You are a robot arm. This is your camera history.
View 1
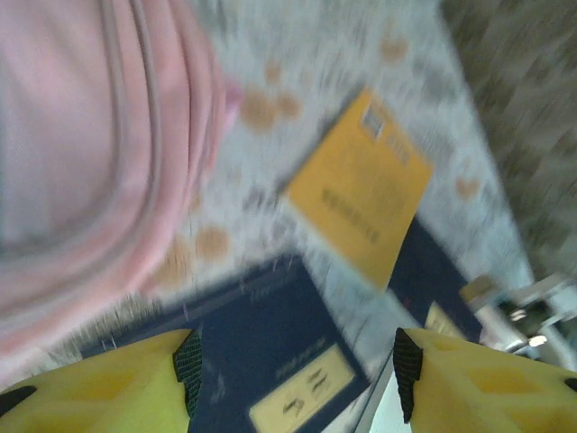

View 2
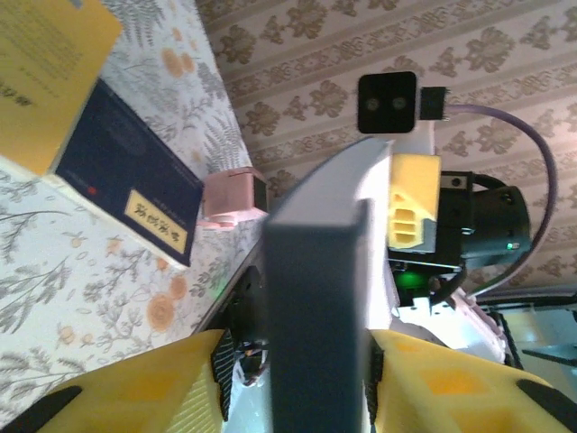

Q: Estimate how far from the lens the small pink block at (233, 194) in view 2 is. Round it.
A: 0.46 m
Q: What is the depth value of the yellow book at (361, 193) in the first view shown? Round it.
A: 0.38 m
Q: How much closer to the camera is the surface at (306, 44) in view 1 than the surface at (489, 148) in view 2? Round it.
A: 0.21 m
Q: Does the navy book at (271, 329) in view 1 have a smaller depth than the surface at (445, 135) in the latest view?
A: Yes
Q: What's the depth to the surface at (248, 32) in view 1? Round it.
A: 0.37 m
